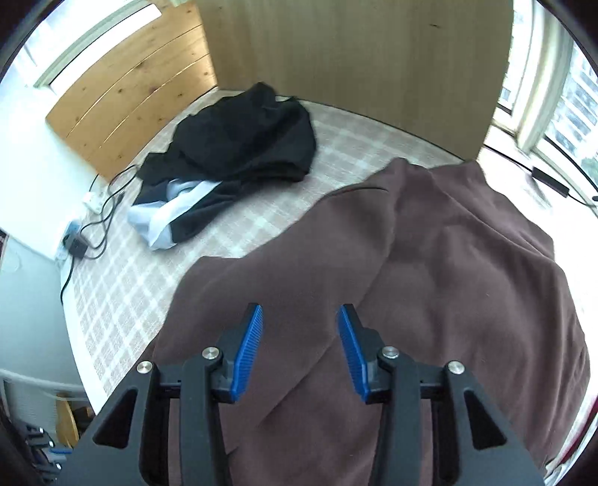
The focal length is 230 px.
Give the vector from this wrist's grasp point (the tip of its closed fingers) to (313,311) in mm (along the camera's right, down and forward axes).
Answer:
(11, 12, 49)

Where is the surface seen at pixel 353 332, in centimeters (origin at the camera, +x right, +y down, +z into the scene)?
(2.2, 3.3, 8.7)

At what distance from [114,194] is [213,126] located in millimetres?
341

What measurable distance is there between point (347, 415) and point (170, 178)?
33.8 cm

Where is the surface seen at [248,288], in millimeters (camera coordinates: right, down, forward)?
(-43, 32, 191)

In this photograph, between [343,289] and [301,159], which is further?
[301,159]

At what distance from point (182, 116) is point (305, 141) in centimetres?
39.4

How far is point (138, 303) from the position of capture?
9.95 inches

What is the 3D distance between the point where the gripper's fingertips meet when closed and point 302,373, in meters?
0.072

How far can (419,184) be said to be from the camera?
21.5 cm

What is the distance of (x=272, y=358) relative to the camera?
0.172 m

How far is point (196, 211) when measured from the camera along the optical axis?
9.99 inches

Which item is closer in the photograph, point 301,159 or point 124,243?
point 301,159

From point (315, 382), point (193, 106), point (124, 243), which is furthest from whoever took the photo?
point (193, 106)

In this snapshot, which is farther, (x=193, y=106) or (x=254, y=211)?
(x=193, y=106)

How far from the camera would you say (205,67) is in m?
0.408

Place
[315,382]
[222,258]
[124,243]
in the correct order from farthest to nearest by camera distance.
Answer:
1. [124,243]
2. [222,258]
3. [315,382]

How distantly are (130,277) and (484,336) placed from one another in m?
0.438

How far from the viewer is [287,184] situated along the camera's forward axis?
266mm

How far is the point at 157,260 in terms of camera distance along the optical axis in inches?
10.70

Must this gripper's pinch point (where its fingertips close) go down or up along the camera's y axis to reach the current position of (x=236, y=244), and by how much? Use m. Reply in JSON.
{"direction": "up", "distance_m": 0.043}

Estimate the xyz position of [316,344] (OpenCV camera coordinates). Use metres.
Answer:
(0.014, 0.074, 0.172)

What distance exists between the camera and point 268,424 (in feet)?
0.515

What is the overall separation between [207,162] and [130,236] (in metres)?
0.201

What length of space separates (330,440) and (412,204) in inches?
9.31

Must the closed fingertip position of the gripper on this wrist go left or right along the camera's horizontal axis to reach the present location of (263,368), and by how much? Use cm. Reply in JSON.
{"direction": "left", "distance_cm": 3.0}

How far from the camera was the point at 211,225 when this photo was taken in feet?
0.883
